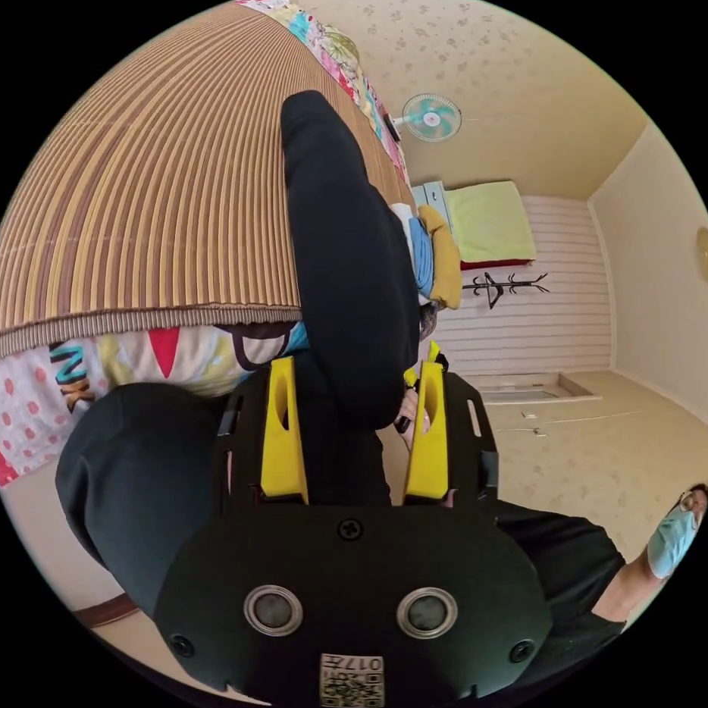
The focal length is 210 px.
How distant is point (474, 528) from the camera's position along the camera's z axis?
4.1cm

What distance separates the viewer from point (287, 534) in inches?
1.66

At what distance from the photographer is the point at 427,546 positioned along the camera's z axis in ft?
0.13

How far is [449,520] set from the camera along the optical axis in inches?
1.73

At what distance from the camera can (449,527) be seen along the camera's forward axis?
42 millimetres

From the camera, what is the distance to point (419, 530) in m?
0.04

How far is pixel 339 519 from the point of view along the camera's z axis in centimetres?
4.6

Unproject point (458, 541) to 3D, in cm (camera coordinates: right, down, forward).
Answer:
(2.7, 4.9, 3.8)

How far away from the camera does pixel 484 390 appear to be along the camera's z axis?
215.0 centimetres

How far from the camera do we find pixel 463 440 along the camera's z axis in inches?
2.84
